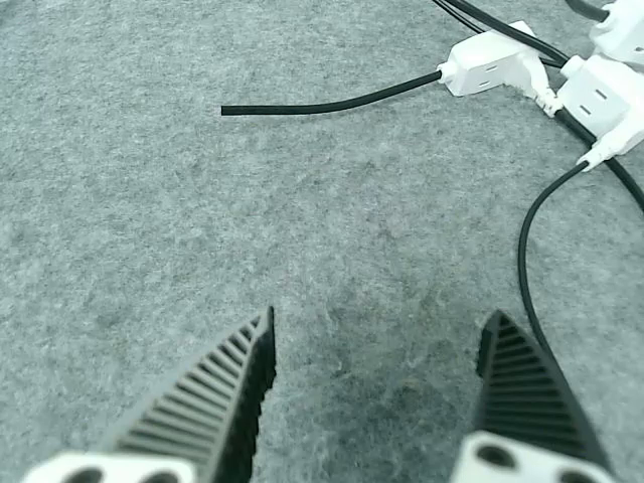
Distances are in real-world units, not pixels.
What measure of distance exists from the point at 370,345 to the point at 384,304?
0.018 metres

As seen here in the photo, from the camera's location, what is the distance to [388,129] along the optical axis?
22.3 centimetres

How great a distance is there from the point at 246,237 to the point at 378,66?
0.116 meters

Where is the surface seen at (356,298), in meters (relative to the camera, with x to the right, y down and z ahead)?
(0.018, 0.026, 0.194)

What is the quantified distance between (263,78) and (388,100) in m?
0.066

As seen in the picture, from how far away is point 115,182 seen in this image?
0.706ft

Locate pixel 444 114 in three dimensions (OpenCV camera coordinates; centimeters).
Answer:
(6.4, -6.1, 22.8)

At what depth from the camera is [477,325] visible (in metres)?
0.192

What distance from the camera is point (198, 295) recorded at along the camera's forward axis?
19.1cm

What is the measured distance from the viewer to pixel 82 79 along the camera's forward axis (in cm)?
24.7

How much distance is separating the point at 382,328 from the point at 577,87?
0.152m

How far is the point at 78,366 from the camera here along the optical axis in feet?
0.589

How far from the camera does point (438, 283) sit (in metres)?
0.198

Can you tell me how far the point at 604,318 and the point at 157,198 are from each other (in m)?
0.202

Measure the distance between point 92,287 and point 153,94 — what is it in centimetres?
10.7

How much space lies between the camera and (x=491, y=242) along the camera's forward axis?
206mm

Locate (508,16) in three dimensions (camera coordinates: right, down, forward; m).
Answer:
(0.107, -0.122, 0.253)

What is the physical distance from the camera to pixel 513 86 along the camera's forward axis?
235 mm
